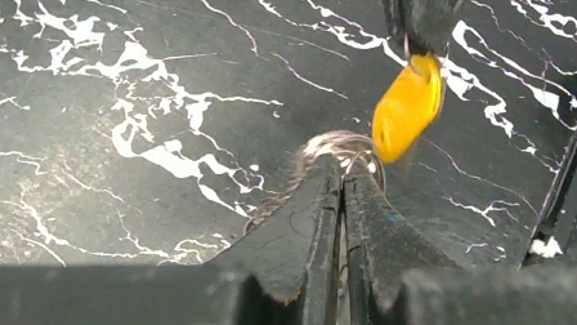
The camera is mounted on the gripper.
(1) I want to know how far the tiny yellow-headed key is from the camera. [m] Just the number.
Solution: 0.164
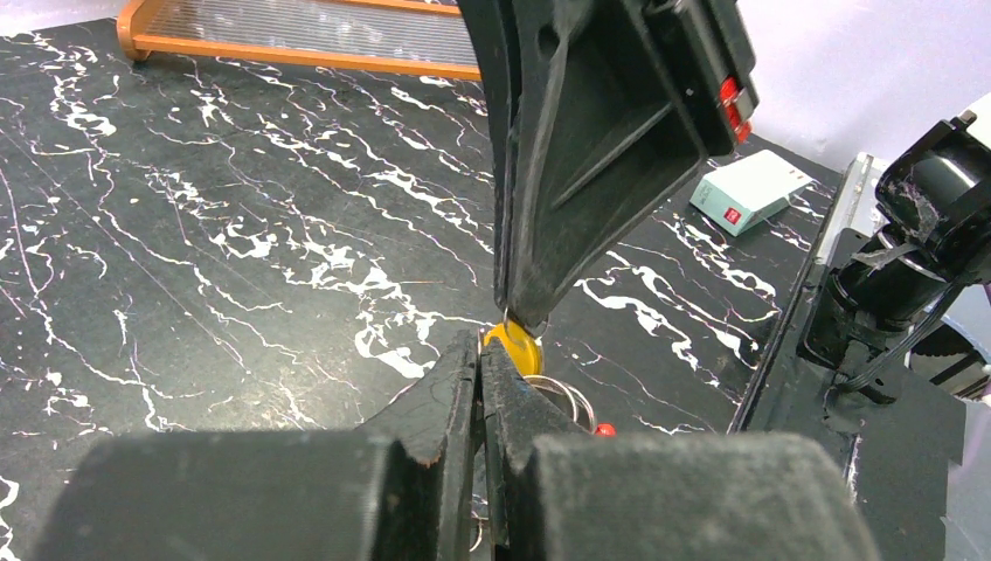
(2) I want to know how far the white box is from the camera. [m] Just the number.
Solution: 0.449
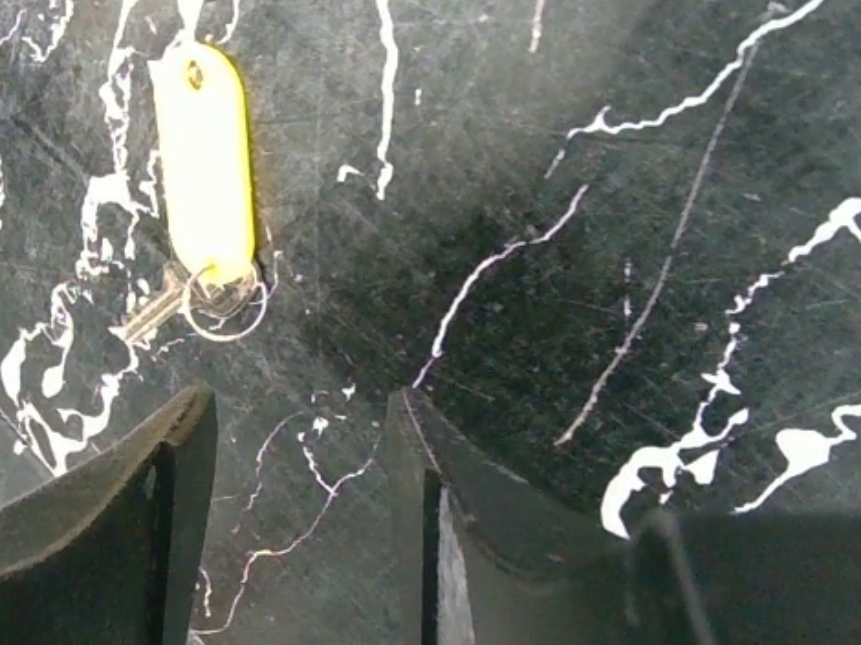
(3) I want to know how far the yellow tag is from the camera. [m] Just the number.
Solution: 0.157
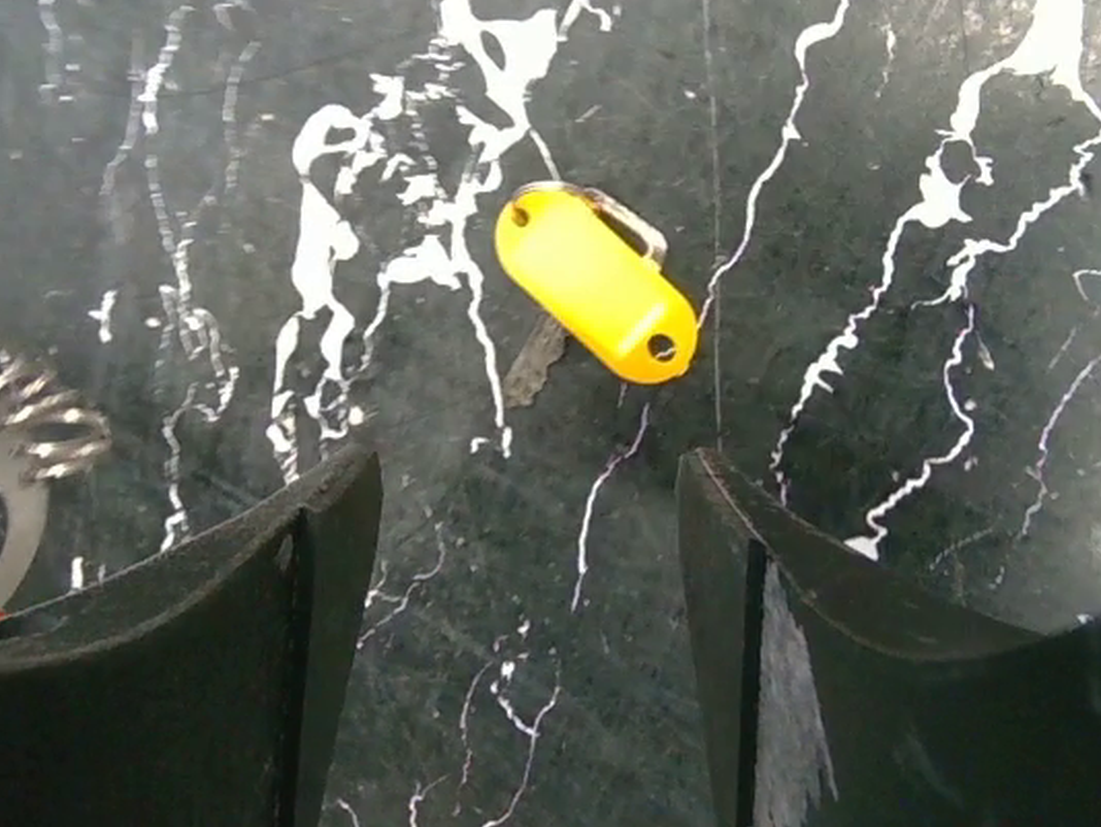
(4) I want to know how far the yellow key is from the camera. [m] Just the number.
Solution: 0.179
